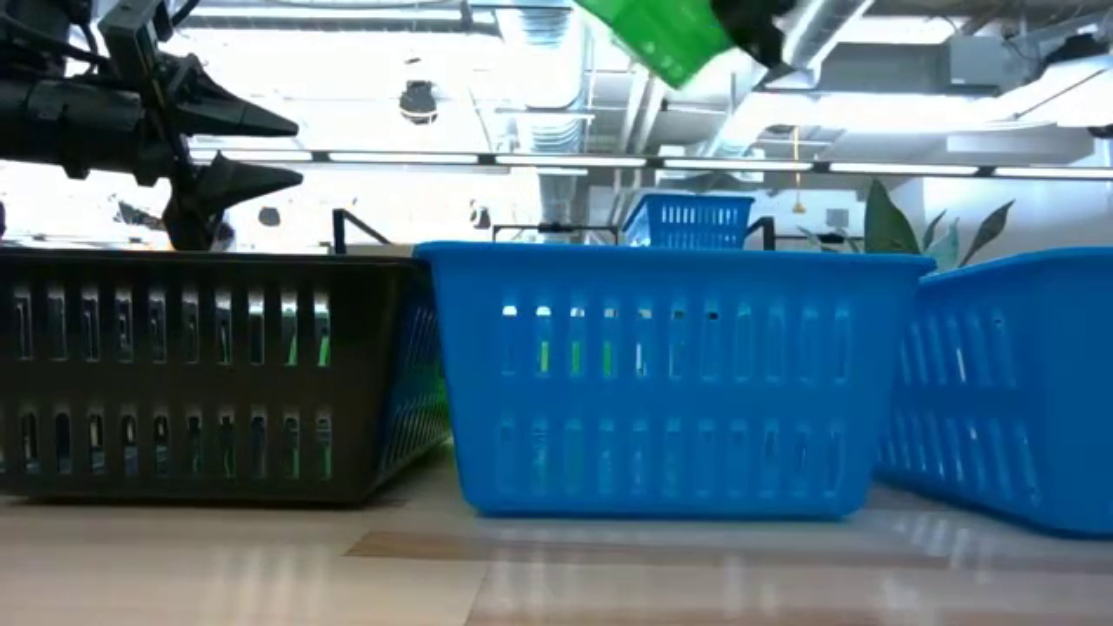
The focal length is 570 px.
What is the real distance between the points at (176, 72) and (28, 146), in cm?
10.9
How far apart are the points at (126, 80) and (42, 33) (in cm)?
10.4
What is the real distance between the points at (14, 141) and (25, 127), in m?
0.013
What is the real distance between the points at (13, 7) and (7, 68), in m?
0.042
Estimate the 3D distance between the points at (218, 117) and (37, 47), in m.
0.129
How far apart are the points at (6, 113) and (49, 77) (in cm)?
6.8
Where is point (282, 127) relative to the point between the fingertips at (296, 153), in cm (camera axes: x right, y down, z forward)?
0.0, -1.2, -2.3
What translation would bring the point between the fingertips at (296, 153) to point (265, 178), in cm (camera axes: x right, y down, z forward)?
-2.6, 1.7, 0.5
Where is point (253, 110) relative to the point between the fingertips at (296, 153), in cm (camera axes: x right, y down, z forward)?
-1.8, -2.3, -2.7
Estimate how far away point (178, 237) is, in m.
0.439
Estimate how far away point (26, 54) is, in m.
0.381
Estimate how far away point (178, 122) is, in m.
0.370
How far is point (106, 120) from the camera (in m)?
0.374
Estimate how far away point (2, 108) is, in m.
0.360
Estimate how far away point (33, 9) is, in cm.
37.6
